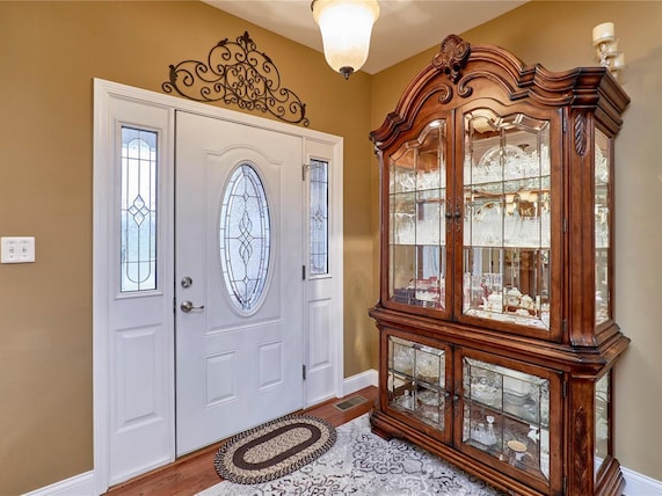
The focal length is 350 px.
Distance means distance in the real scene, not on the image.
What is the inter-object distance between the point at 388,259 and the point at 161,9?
2.03 meters

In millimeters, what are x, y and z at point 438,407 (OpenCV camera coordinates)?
(642, 949, 2104)

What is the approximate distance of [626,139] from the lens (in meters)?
1.85

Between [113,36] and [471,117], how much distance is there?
1.97 metres

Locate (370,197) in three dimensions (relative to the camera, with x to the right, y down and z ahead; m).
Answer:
(0.36, -0.46, 3.23)

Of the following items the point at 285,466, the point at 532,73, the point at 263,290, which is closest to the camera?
the point at 532,73

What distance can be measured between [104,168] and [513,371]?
7.71ft

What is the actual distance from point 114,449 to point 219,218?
4.66 ft

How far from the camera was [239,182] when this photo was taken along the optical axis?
94.6 inches

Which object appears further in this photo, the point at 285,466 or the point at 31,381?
the point at 285,466

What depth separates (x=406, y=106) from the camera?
2.18m

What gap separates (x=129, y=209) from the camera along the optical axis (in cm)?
198

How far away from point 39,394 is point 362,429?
189cm

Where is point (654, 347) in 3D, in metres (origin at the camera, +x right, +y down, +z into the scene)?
(1.63, 0.50, 1.78)

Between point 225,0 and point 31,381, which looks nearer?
point 31,381

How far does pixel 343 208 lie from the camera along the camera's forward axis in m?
3.01

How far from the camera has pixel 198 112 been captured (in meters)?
2.19

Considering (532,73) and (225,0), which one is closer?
(532,73)

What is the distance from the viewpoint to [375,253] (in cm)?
327

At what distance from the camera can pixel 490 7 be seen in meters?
2.28

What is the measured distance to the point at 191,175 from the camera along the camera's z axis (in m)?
2.18

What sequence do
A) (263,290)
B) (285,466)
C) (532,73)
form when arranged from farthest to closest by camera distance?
1. (263,290)
2. (285,466)
3. (532,73)

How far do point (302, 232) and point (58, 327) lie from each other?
157 cm
